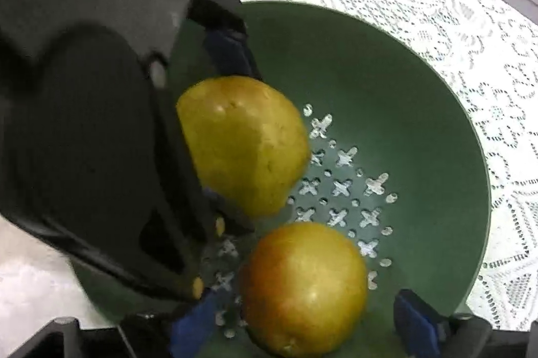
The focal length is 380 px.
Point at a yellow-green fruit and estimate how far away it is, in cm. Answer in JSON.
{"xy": [244, 133], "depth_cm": 14.8}
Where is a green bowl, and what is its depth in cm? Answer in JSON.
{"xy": [389, 107], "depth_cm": 21.7}
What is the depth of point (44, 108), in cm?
5.0
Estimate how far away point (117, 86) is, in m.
0.07
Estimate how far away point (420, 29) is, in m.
0.32
